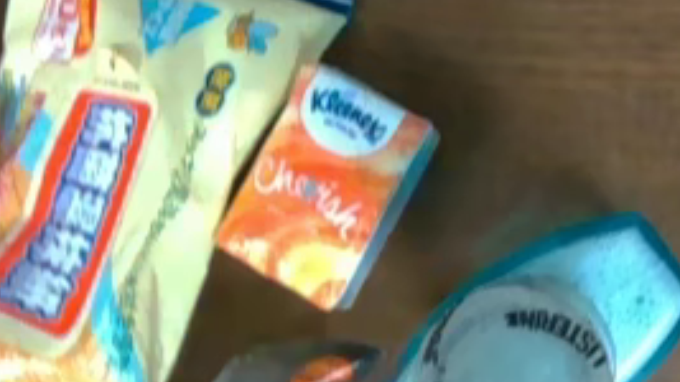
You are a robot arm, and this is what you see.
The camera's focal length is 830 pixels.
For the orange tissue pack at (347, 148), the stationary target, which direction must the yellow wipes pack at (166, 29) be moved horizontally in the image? right
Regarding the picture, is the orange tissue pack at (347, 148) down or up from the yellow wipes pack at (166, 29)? down
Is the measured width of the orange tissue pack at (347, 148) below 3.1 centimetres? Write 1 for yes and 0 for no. 0
